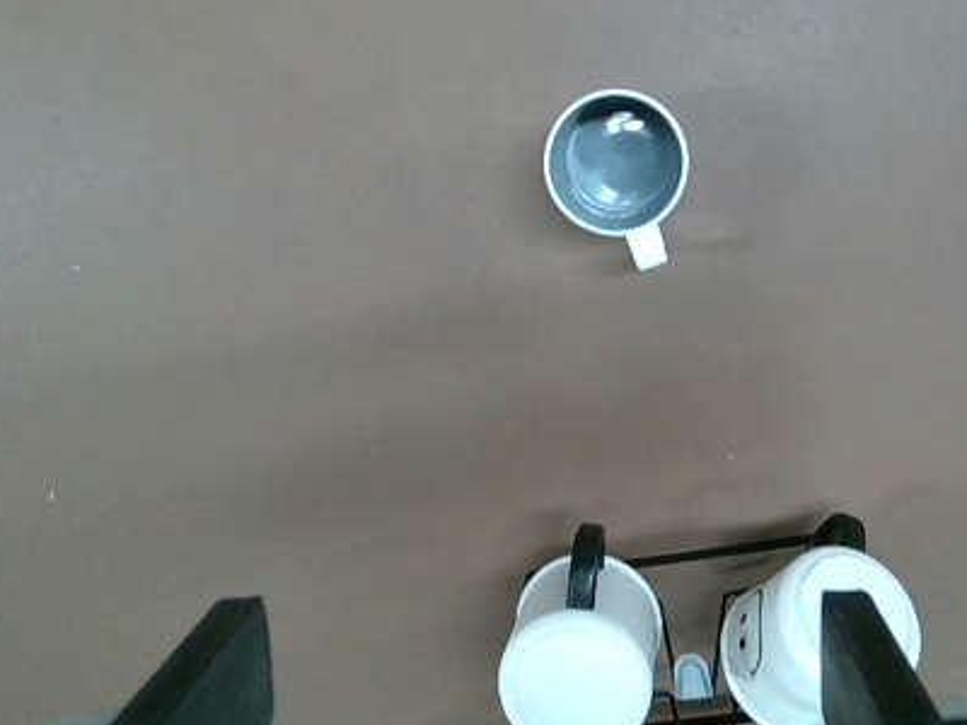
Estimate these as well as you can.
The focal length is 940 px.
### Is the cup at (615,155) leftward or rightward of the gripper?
Right.

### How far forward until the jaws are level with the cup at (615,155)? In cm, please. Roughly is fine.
43 cm.

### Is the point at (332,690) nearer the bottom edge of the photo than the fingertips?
Yes.

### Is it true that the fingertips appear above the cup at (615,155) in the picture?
No.

